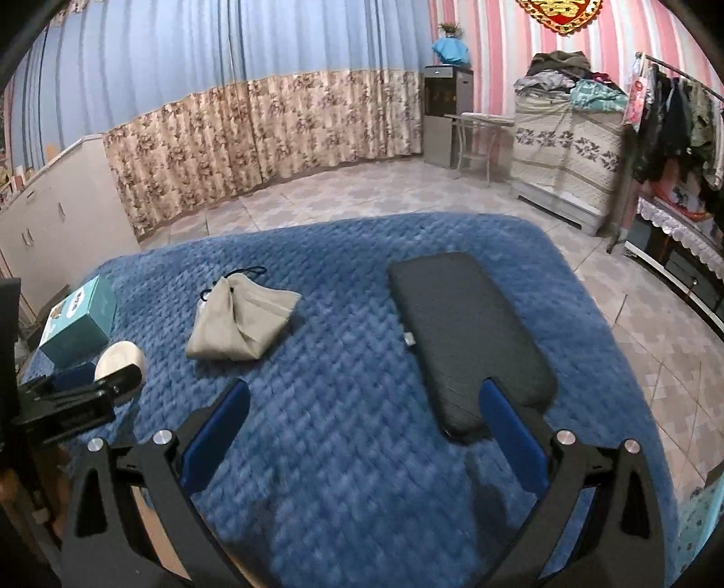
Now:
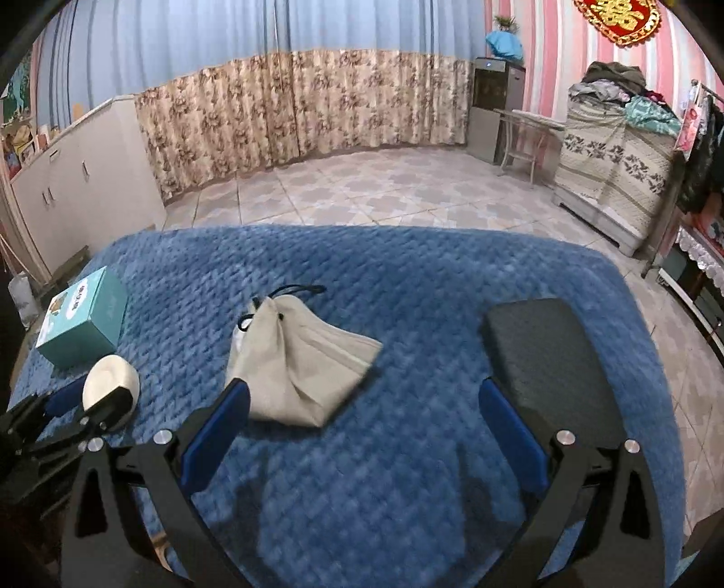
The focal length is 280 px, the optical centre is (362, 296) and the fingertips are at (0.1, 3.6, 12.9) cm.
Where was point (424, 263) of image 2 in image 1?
[343, 242]
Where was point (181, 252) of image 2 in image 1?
[158, 263]
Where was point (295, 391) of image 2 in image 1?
[239, 334]
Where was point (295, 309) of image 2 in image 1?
[241, 281]
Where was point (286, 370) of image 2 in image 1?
[233, 321]
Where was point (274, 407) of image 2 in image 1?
[223, 343]
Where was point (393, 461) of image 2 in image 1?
[314, 381]
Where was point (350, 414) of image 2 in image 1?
[281, 351]
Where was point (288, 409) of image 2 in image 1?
[233, 344]
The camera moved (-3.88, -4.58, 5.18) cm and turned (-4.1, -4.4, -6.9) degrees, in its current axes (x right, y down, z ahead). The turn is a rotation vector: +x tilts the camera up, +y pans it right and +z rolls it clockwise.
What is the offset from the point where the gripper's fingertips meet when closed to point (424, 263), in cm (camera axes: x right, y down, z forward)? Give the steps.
Match in image 1: (343, 242)
Lens distortion: small
Without the rotation = (343, 242) rotated by (4.1, 4.4, 6.9) degrees = (372, 220)
Shift in x = 372 − 424 = -52 px
Pixels from centre = 372 − 362 = 10 px
Depth = (focal length × move right − pixels from centre × move ahead) ÷ shift = (280 × (-3.88) − 10 × 5.18) ÷ (-52) = (-1086.4 − 51.8) ÷ (-52) = -1138.2 ÷ (-52) = 21.9 cm
Right of the camera = (x − centre x) × depth ÷ focal length = (424 − 362) × 21.9 ÷ 280 = 4.8 cm
Down from the camera = (y − centre y) × depth ÷ focal length = (263 − 296) × 21.9 ÷ 280 = -2.6 cm
Offset = (right, down, depth) − fingertips = (4.8, -2.6, 21.9) − (0.1, 3.6, 12.9) = (4.7, -6.2, 9.0) cm
Between the fingers? no
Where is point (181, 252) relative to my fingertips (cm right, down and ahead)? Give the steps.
Match in image 1: (158, 263)
Lens distortion: too large to triangulate
Depth ≈ 24.9 cm
Right of the camera ≈ -19.4 cm
Down from the camera ≈ -4.7 cm
Offset = (right, down, depth) − fingertips = (-19.4, -4.7, 24.9) − (0.1, 3.6, 12.9) = (-19.5, -8.3, 12.0) cm
Between the fingers? no
